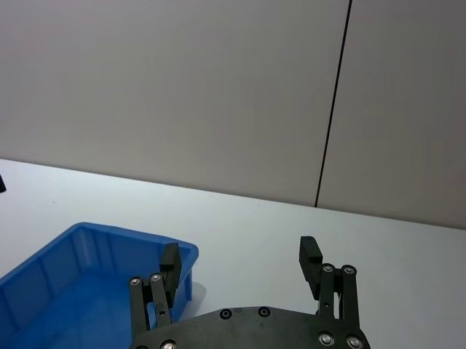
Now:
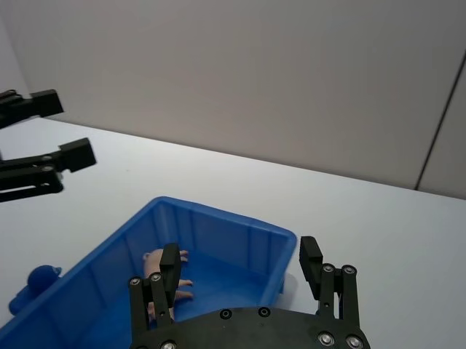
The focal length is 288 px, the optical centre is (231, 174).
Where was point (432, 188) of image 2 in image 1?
[329, 205]
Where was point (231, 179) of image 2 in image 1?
[156, 206]
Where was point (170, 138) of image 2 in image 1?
[100, 170]
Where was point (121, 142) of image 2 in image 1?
[50, 175]
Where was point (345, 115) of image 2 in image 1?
[252, 146]
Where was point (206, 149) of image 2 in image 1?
[135, 179]
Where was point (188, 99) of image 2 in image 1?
[116, 134]
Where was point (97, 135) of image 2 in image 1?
[25, 169]
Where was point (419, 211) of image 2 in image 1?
[313, 224]
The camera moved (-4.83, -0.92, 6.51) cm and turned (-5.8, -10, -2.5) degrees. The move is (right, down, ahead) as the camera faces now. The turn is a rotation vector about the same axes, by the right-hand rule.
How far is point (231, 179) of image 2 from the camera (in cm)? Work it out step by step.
Same point in image 1: (156, 206)
Lens distortion: small
Without the rotation = (156, 206) rotated by (5.8, 10, 2.5) degrees = (207, 174)
Disparity in x = 207 - 231 = -24 px
Pixels from centre = 207 - 231 = -24 px
Depth = (focal length * move right - pixels from centre * move ahead) / disparity = (288 * (-4.83) - (-24) * 6.51) / (-24) = (-1391.04 - (-156.24)) / (-24) = -1234.8 / (-24) = 51.4 cm
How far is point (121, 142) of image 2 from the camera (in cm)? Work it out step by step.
Same point in image 1: (50, 175)
Lens distortion: small
Without the rotation = (50, 175) rotated by (5.8, 10, 2.5) degrees = (114, 141)
Disparity in x = 114 - 121 = -7 px, too small to triangulate
Depth by eye ~ 65.5 cm
